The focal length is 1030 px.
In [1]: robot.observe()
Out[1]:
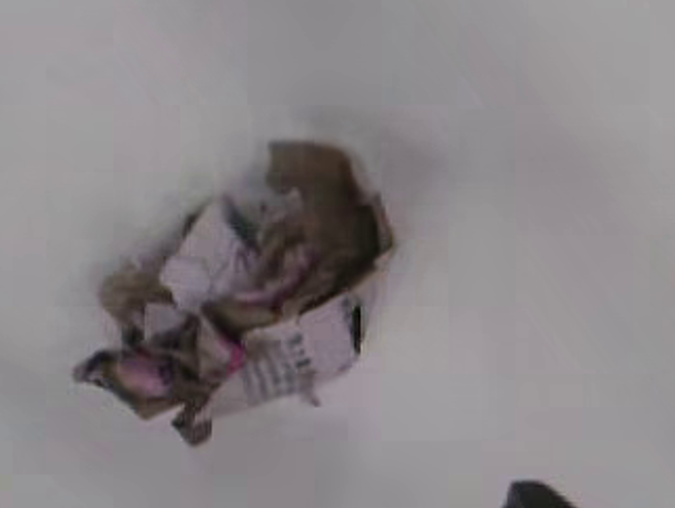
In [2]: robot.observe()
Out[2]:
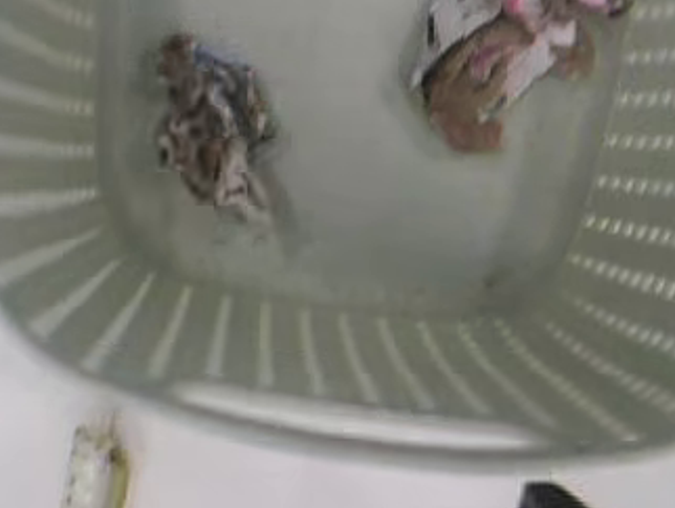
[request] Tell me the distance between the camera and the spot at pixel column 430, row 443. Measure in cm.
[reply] Roughly 19.4 cm from the viewpoint.
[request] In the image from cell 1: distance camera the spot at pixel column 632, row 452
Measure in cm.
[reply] That's 19.4 cm.
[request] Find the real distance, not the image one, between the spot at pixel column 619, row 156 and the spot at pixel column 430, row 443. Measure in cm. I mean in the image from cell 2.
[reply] They're about 10.1 cm apart.
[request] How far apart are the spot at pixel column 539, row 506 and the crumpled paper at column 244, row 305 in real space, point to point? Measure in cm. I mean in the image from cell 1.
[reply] Best guess: 6.0 cm.
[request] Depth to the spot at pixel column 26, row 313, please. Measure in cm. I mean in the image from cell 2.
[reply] Approximately 17.6 cm.
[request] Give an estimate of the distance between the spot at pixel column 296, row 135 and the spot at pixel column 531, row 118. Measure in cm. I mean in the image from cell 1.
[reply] roughly 3.8 cm
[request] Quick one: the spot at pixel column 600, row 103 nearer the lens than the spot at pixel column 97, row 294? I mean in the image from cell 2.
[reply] no
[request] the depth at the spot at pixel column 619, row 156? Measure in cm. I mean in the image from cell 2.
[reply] About 25.9 cm from the camera.
